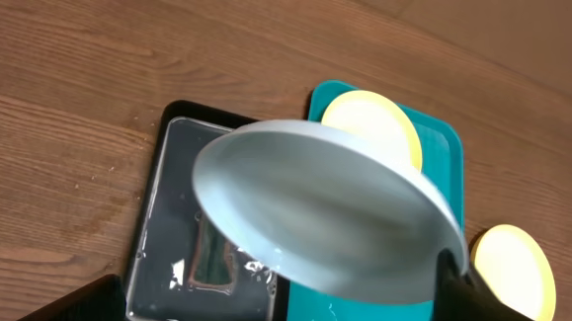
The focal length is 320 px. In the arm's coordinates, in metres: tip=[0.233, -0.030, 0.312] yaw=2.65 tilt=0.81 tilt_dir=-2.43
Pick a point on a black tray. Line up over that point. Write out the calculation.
Black tray: at (166, 248)
Going straight down, the gripper lands at: (185, 275)
Error right in the picture ≈ -0.025 m
Error up in the picture ≈ 0.031 m
Picture right, in the arm's axes = (cos(yaw), sin(yaw)) = (cos(2.65), sin(2.65)) = (-0.882, 0.472)
Picture up, in the arm's axes = (-sin(yaw), cos(yaw)) = (-0.472, -0.882)
Move = error right × picture right + error up × picture up = -0.025 × (-0.882, 0.472) + 0.031 × (-0.472, -0.882) = (0.007, -0.039) m
Goal = tip + move = (0.233, -0.030) + (0.007, -0.039) = (0.240, -0.069) m
Distance to move = √(0.007² + (-0.039)²) = 0.040 m
Lined up already (within 0.02 m)? 0.040 ≥ 0.02, so no
